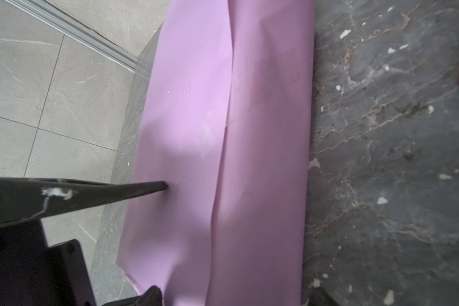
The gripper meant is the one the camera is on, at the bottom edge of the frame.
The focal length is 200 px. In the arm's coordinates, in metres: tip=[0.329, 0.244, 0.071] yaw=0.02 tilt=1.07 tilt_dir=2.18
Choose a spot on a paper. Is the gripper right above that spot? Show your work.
Paper: at (211, 238)
Where the gripper would land: (234, 295)
Offset right in the picture ≈ 0.003 m
Offset up in the picture ≈ 0.024 m
Picture right, in the arm's axes = (cos(yaw), sin(yaw)) = (cos(0.02), sin(0.02)) = (1.000, 0.020)
Picture up, in the arm's axes = (-sin(yaw), cos(yaw)) = (-0.020, 1.000)
Move = offset right × picture right + offset up × picture up = 0.003 × (1.000, 0.020) + 0.024 × (-0.020, 1.000) = (0.003, 0.024) m
Target = tip + move = (0.329, 0.244) + (0.003, 0.024) = (0.332, 0.268) m
Distance to move = √(0.003² + 0.024²) = 0.024 m
Lined up (within 0.02 m)? 0.024 ≥ 0.02, so no
